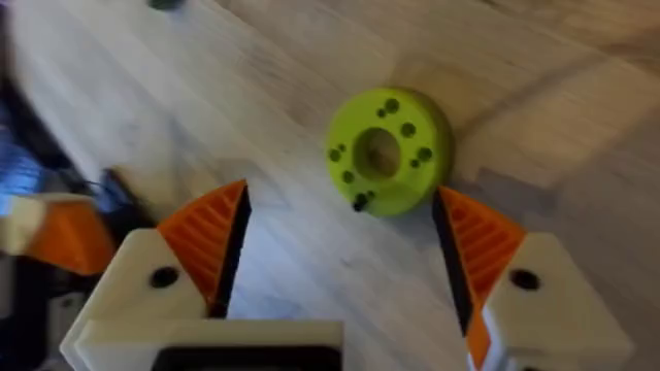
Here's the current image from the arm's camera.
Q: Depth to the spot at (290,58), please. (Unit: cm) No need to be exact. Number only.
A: 31
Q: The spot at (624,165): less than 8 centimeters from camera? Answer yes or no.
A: no
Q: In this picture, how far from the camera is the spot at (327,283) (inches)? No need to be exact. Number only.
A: 13
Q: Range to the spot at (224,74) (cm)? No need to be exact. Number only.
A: 36
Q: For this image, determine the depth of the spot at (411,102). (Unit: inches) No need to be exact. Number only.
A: 9
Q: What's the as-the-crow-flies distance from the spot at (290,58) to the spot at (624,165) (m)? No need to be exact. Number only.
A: 0.24
